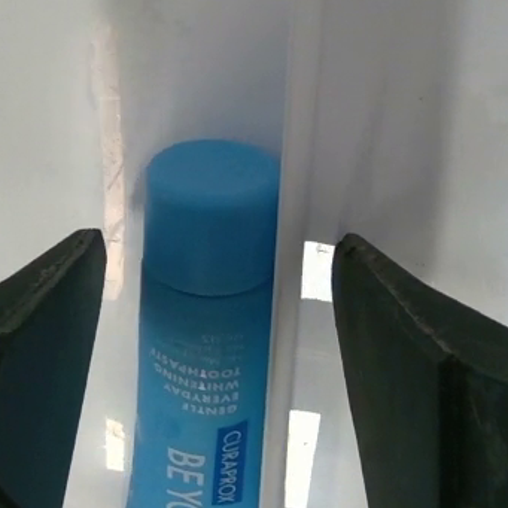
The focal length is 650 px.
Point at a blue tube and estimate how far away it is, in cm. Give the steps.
Position in the image: (209, 178)
Opposite edges: (140, 325), (268, 332)
Size in pixels = √((268 - 140)² + (332 - 325)²) = 128 px
Real size ≈ 2.8 cm
Depth = focal length × real size / size in pixels = 650 × 2.8 / 128 = 14.2 cm
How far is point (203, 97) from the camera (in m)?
0.144
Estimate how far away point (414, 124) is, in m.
0.135
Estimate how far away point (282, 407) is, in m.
0.170
